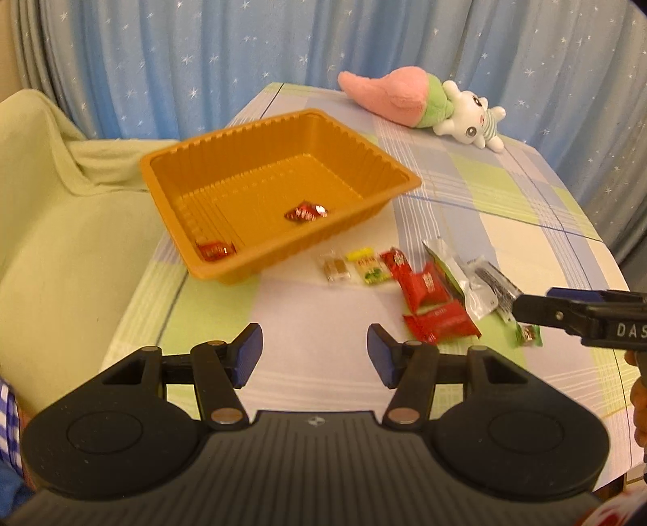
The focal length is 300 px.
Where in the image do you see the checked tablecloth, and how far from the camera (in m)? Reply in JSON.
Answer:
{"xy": [506, 194], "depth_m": 0.470}

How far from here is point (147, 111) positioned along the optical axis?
839 mm

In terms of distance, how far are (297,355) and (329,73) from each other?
747 mm

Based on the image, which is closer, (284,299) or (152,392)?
(152,392)

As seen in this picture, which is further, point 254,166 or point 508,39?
point 508,39

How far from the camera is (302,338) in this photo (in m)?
0.26

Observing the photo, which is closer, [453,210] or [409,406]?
[409,406]

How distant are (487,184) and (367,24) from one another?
0.52 metres

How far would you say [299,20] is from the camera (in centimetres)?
59.6

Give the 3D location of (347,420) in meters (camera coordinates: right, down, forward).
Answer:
(0.007, 0.036, 0.059)

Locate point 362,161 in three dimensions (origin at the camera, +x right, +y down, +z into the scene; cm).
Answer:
(6.0, -12.5, 38.0)

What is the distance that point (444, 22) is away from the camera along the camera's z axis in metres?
0.52

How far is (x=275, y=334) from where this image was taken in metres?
0.26

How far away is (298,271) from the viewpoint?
306 millimetres

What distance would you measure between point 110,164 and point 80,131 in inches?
10.49

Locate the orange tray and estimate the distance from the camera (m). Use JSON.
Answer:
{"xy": [279, 162], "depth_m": 0.424}

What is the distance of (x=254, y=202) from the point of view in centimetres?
36.5

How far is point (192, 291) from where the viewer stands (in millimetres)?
274

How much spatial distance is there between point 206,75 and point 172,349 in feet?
2.66
